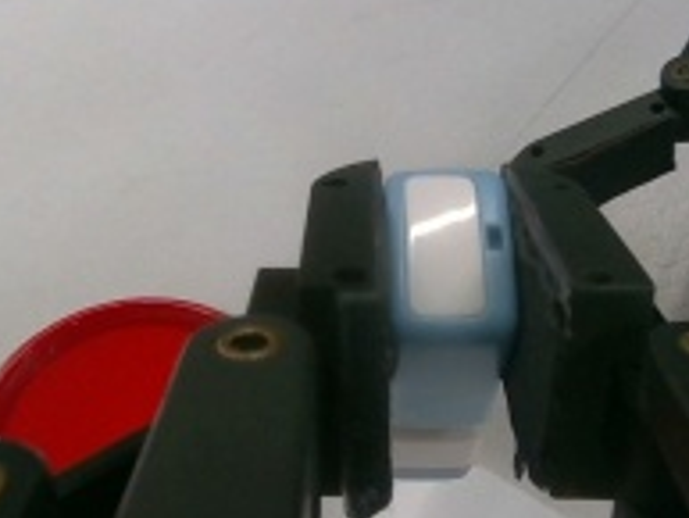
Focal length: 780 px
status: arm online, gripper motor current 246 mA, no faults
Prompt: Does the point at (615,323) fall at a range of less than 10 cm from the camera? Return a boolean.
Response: True

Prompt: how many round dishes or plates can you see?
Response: just one

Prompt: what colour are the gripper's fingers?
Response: the gripper's fingers are black.

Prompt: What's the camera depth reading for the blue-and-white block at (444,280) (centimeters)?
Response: 10.3 cm.

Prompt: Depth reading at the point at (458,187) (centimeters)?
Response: 10.9 cm.

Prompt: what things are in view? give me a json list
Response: ["robot gripper", "small rounded block", "round dish", "pale surface"]

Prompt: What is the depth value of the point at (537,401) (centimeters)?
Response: 9.1 cm.

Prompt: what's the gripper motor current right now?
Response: 246 mA

